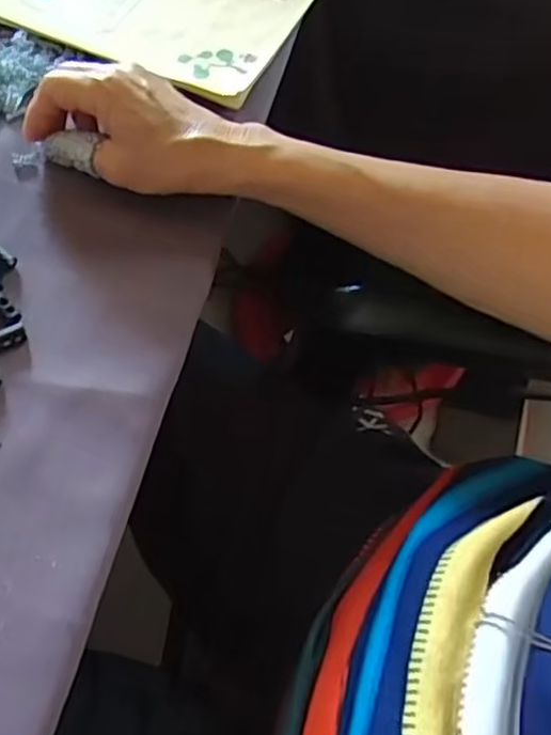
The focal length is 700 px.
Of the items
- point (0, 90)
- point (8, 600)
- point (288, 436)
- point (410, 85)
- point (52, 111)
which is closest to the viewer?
point (8, 600)

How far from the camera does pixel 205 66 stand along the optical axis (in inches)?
16.86

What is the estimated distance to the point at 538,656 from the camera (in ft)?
0.932

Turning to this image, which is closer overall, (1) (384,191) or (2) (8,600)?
(2) (8,600)

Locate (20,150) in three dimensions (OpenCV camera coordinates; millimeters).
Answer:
(-158, -135, 397)

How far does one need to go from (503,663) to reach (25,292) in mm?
269

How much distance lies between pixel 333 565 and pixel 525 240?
0.243 meters

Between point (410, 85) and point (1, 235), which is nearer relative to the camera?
point (1, 235)

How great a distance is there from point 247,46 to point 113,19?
0.324 ft

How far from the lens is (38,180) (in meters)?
0.389

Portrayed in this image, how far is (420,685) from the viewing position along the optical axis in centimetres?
29.5

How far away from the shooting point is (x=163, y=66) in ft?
1.433

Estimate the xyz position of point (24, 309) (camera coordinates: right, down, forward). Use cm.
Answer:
(-13.4, -3.2, 35.1)

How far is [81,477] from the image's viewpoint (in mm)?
323

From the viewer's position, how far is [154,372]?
35.2 centimetres

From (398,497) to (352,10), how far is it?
37.6cm

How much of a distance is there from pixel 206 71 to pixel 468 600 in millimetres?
328

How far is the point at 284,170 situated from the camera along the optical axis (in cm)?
36.6

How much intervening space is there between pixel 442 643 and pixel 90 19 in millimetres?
418

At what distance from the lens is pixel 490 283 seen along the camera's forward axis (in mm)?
384

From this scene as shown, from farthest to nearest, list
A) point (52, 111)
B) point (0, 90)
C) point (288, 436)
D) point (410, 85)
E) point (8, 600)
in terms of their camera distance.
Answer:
point (410, 85) → point (288, 436) → point (0, 90) → point (52, 111) → point (8, 600)

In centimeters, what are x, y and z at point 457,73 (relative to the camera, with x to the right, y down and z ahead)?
(15.5, -25.9, 60.8)
